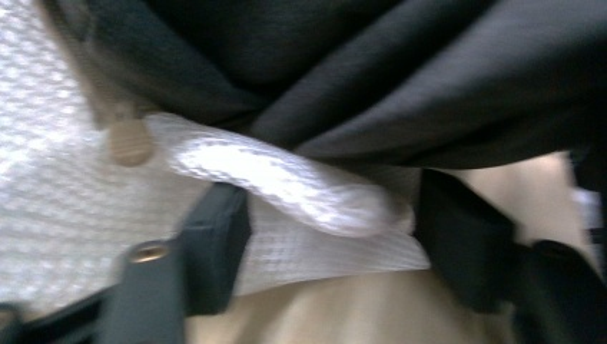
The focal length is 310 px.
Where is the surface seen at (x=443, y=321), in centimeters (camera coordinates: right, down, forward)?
(6.9, 7.4, 15.2)

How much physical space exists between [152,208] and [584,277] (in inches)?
5.15

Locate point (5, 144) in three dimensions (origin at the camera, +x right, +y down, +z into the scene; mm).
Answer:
(-95, -9, 98)

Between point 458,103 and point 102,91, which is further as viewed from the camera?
point 102,91

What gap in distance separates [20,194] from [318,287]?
0.384 ft

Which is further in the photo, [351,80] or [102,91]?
[102,91]

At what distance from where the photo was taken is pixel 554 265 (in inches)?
2.51

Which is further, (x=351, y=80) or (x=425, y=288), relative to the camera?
(x=425, y=288)

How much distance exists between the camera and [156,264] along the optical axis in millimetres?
66

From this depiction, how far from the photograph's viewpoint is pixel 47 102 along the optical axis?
10.7 centimetres

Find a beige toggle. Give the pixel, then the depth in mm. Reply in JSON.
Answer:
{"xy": [129, 144], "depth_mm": 111}

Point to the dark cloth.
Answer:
(394,86)

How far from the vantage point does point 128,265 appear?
0.215 feet

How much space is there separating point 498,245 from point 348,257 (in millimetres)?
82

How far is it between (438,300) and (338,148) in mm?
119

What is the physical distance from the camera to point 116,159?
113mm

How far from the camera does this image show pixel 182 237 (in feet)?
0.244

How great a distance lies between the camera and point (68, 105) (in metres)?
0.108

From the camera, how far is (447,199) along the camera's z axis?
84 millimetres
